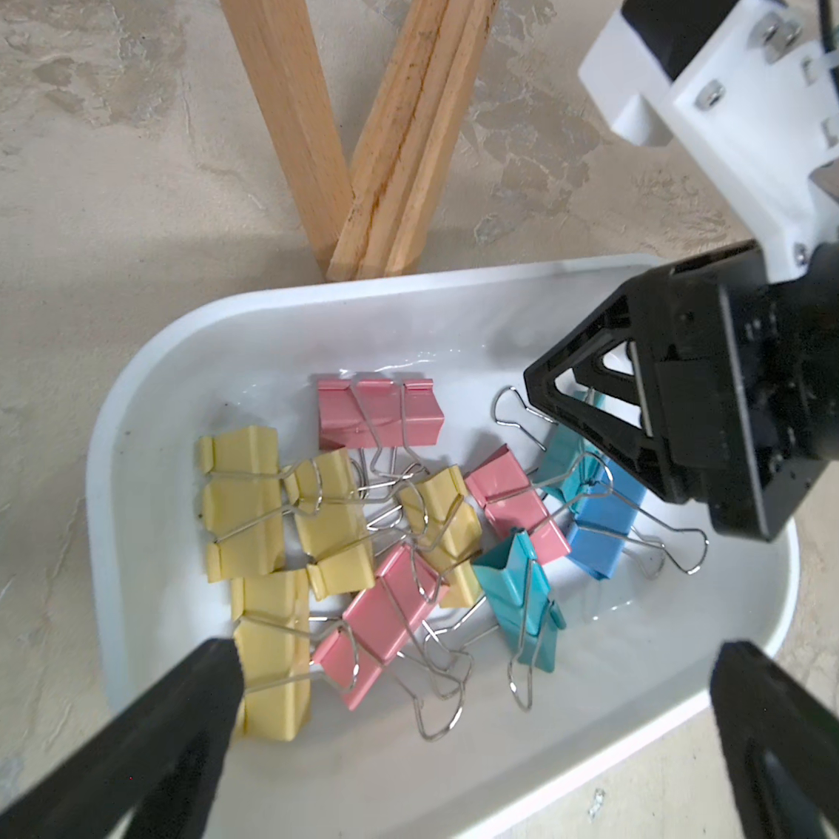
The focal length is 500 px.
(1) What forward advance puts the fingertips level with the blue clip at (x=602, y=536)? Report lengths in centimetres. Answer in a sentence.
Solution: Along the tool axis, the blue clip at (x=602, y=536) sits beyond the tool tip by 11.4 centimetres.
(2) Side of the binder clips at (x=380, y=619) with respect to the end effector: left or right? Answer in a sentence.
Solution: To center on the binder clips at (x=380, y=619), the arm must translate left.
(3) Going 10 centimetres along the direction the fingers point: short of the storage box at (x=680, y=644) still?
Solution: No
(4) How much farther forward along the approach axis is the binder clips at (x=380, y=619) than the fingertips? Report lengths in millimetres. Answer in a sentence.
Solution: Only counting the approach direction, the binder clips at (x=380, y=619) is forward of the fingertip plane by 69 millimetres.
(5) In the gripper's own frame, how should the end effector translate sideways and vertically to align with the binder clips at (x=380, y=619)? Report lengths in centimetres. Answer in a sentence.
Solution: Aligning the claw with the binder clips at (x=380, y=619) in the tool frame takes 3.9 centimetres to the left and 7.3 centimetres down.
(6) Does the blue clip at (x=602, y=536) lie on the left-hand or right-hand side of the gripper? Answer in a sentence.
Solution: In this image, the blue clip at (x=602, y=536) sits on the gripper's right.
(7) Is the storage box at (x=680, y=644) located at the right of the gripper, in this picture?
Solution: Yes
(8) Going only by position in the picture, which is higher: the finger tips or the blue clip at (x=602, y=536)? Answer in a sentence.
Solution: The blue clip at (x=602, y=536) is higher in the picture.
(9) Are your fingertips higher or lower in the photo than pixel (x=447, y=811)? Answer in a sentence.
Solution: In the photo, the fingertips appear higher than pixel (x=447, y=811).
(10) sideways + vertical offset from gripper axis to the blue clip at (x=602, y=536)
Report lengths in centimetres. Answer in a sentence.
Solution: To line the gripper up with the blue clip at (x=602, y=536) in its own frame, it should move 5.6 centimetres to the right and 7.7 centimetres down.
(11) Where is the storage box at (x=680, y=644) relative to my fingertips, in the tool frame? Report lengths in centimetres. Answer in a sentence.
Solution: In the end effector's frame, the offset from the fingertips to the storage box at (x=680, y=644) is 8.4 centimetres to the right, 10.1 centimetres down and 7.9 centimetres forward.
